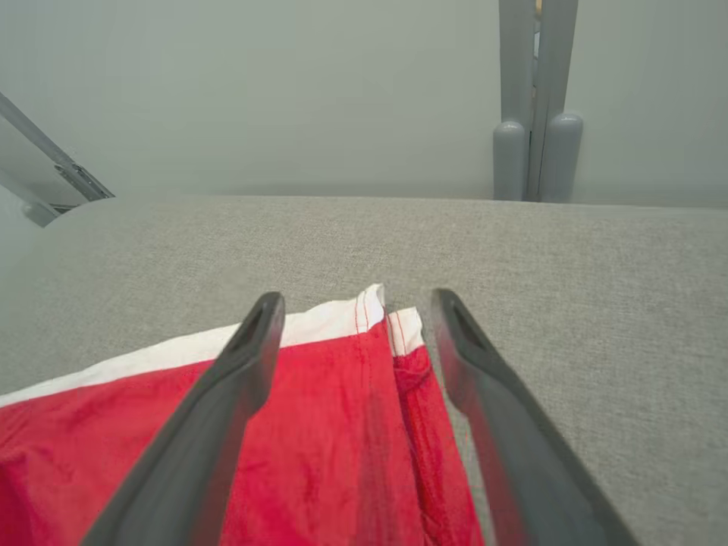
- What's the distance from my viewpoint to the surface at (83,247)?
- Depth: 15.3 in.
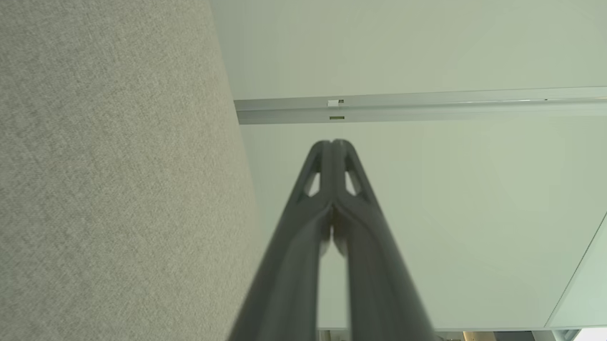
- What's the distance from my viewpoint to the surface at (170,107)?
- Depth: 11.1 in.
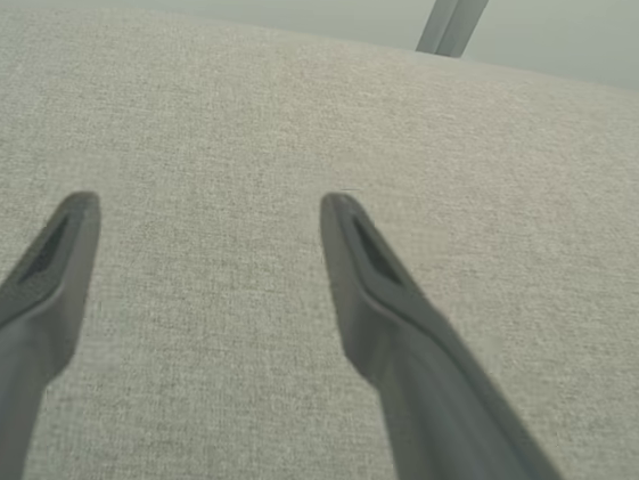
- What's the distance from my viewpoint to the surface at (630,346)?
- Depth: 10.5 in.
